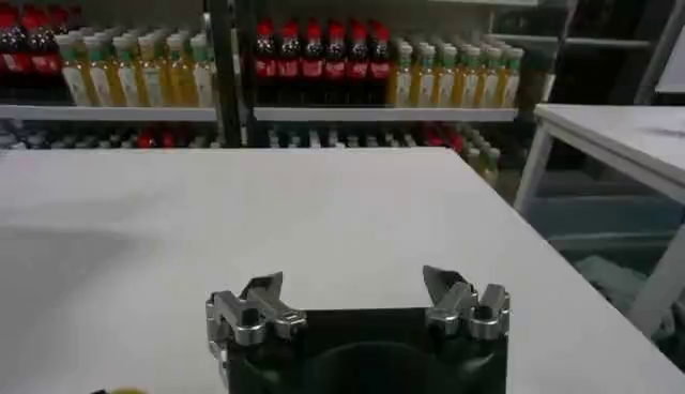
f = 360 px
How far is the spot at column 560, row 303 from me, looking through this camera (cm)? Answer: about 35.1 centimetres
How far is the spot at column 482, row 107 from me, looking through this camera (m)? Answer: about 1.205 metres
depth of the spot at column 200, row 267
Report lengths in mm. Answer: about 374 millimetres
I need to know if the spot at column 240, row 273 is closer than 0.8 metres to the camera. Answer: yes
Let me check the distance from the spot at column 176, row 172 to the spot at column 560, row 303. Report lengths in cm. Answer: about 54.8 centimetres
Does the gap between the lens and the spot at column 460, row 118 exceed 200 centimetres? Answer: no
